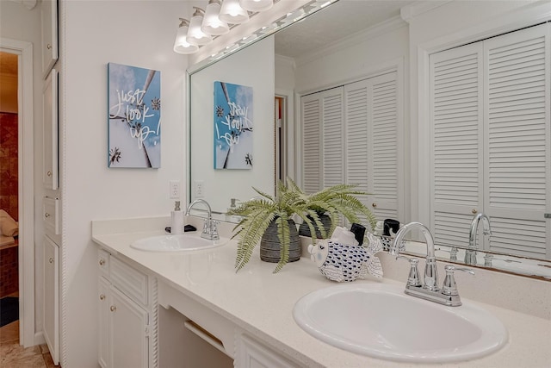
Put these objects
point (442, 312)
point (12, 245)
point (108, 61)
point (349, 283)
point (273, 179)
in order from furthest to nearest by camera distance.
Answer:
point (12, 245) > point (108, 61) > point (273, 179) > point (349, 283) > point (442, 312)

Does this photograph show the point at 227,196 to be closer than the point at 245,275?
No

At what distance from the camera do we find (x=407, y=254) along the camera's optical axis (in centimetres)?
116

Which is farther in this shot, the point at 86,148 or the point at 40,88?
the point at 40,88

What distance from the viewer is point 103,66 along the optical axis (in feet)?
6.75

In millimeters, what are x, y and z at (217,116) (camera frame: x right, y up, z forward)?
(-344, 398, 2172)

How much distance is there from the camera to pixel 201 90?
2277mm

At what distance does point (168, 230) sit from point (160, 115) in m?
0.70

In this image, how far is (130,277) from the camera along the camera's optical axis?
1.58 metres

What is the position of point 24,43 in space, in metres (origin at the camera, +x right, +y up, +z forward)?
(-1.65, 0.92, 2.42)

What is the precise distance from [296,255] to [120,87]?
1438 mm

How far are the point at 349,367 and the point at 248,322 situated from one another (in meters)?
0.27

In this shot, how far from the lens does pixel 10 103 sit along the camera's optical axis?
443cm

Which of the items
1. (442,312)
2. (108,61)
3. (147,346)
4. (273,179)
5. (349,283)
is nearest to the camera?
(442,312)

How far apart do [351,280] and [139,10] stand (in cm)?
199

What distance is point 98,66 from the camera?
6.70 feet

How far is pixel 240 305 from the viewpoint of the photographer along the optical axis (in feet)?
3.08

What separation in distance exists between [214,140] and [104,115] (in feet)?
2.05

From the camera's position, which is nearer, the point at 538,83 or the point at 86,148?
the point at 538,83

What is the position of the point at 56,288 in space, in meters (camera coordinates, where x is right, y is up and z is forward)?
(-1.22, -0.58, 2.04)

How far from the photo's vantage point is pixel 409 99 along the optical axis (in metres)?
1.18

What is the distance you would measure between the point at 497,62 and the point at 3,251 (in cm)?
433

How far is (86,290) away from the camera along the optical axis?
80.0 inches
